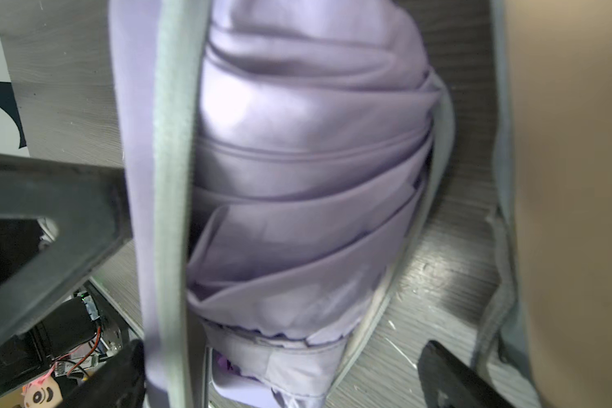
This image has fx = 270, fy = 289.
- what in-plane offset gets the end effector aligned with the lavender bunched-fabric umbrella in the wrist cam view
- Approximately 1 mm right and 95 mm up.
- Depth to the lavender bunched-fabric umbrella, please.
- 51 mm from the camera.
